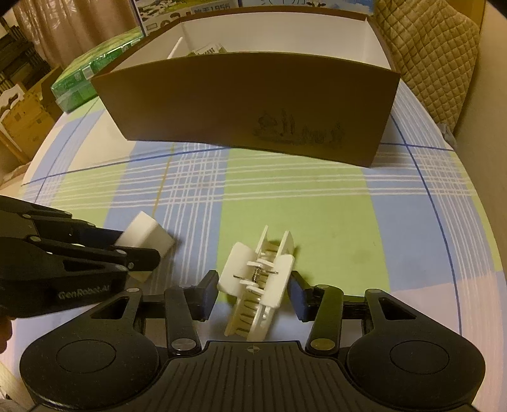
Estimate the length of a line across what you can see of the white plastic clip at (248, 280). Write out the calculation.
True size ≈ 3.5 cm
Edge pixels: (222, 272), (284, 291)
Size in pixels = √((284 − 222)² + (291 − 272)²) = 65 px
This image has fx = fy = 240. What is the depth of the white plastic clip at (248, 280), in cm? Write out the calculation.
Depth = focal length × true size ÷ size in pixels = 240 × 3.5 ÷ 65 = 12.9 cm
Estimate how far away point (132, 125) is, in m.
0.26
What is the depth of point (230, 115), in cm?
21.2
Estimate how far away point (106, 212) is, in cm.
23.5
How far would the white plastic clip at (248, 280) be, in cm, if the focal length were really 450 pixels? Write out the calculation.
Depth = focal length × true size ÷ size in pixels = 450 × 3.5 ÷ 65 = 24.2 cm
